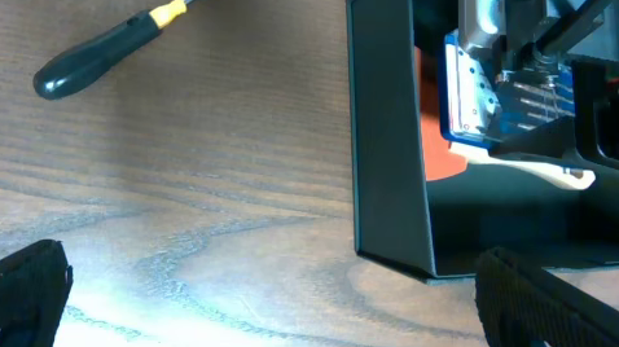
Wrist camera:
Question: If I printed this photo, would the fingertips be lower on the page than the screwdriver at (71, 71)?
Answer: yes

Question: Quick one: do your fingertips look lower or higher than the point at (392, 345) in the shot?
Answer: higher

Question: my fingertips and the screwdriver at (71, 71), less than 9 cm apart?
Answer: no

